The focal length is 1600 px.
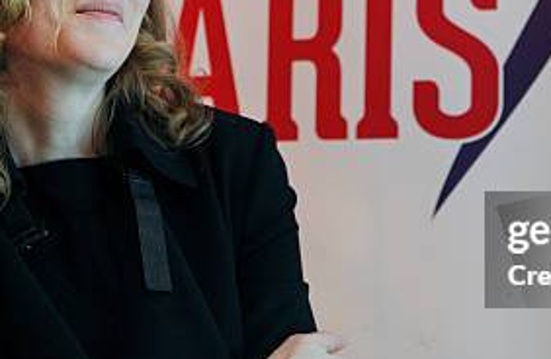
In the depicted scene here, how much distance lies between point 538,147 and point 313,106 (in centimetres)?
42

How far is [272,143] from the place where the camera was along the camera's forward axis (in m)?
2.14

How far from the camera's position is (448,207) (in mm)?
2793

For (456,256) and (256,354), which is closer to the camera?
(256,354)

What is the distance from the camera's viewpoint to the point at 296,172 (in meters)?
2.91

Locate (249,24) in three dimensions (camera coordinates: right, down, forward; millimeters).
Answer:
(-49, -288, 2969)

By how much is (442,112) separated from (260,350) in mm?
907

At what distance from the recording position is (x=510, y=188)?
9.02 feet

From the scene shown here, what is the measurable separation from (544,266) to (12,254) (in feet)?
3.58

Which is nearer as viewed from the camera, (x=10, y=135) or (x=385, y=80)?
(x=10, y=135)

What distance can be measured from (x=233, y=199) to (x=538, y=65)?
87 centimetres

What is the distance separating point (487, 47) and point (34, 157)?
101 centimetres

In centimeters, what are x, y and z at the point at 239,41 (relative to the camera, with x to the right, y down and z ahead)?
(-7, -26, 298)

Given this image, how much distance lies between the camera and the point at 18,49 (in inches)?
79.5

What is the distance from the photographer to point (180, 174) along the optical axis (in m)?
2.05

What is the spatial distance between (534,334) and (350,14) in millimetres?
658

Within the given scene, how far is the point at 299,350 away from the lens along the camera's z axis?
1.97 meters

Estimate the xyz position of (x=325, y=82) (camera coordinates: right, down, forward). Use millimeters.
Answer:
(90, -175, 2894)

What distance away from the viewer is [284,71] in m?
2.93

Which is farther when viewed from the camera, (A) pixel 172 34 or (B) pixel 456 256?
(B) pixel 456 256

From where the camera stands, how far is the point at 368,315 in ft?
9.34
